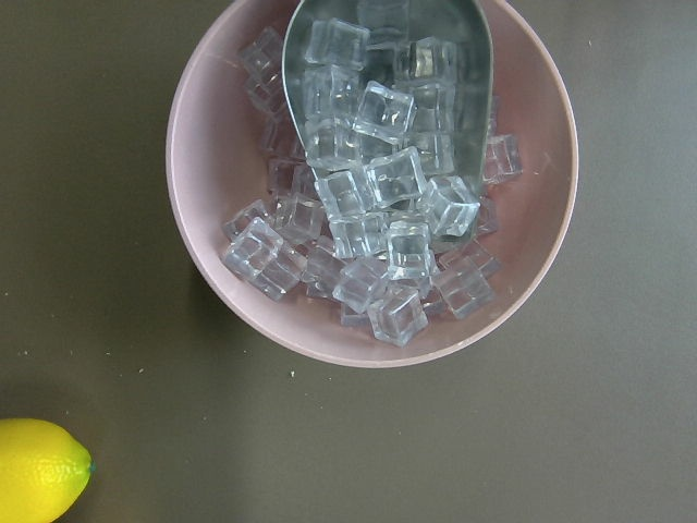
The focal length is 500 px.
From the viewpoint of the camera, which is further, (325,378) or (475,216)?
(325,378)

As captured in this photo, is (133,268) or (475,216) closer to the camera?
(475,216)

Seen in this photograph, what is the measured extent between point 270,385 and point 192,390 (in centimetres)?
5.2

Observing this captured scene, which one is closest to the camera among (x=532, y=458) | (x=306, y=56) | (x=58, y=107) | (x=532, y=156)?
(x=306, y=56)

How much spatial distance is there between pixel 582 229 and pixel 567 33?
0.137m

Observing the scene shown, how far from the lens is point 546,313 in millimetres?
355

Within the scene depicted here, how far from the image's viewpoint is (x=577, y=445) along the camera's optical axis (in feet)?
1.180

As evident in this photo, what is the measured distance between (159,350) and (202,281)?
0.053 metres

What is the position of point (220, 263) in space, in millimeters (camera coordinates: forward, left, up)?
(261, 67, -2)

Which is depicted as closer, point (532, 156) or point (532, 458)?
point (532, 156)

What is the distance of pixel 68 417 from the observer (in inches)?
12.98

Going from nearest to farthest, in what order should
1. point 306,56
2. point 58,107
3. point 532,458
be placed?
point 306,56, point 58,107, point 532,458

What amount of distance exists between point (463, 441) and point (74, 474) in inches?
9.76

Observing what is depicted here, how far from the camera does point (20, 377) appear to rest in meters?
0.326

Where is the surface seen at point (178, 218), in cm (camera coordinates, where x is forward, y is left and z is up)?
(23.6, 8.0, 1.9)

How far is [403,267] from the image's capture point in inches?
10.15

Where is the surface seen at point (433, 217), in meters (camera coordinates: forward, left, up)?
(0.257, -0.043, 0.022)

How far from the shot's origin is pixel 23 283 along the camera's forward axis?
325mm

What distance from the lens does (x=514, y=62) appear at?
0.879 feet

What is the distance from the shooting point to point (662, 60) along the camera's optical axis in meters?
0.358

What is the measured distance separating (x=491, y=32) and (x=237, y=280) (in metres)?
0.186

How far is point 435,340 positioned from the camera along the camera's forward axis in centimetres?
26.2
